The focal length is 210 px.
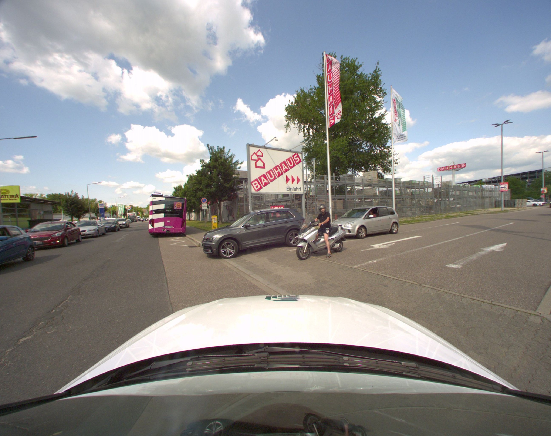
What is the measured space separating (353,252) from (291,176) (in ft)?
27.9

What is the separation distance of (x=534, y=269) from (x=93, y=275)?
10327 millimetres

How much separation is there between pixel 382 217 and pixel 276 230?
6164mm

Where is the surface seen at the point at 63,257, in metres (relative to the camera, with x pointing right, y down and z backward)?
(-8.65, 1.62, -8.26)

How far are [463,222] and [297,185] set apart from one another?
1256 cm

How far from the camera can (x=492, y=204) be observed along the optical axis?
40.8m

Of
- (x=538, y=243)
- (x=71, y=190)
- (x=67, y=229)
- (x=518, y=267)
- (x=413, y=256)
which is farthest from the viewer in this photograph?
(x=71, y=190)

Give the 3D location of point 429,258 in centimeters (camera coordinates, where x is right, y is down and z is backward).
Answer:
(398, 111, -548)

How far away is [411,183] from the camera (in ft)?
83.8

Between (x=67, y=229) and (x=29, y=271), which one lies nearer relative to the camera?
(x=29, y=271)

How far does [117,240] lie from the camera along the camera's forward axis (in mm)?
13898

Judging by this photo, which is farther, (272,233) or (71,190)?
(71,190)

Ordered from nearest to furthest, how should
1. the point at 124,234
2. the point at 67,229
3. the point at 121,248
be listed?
the point at 121,248 → the point at 67,229 → the point at 124,234

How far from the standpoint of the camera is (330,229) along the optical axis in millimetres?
6905

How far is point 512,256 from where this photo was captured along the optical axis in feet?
17.6

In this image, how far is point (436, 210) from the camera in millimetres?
27658

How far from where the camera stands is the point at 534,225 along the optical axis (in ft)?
37.6

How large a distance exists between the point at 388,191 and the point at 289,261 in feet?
64.6

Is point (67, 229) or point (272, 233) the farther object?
point (67, 229)

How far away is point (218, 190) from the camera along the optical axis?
28.4m

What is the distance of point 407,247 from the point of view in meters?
7.19

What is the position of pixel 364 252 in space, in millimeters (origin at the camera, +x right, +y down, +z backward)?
(2780, 1139, -6702)

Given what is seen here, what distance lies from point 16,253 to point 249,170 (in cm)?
997
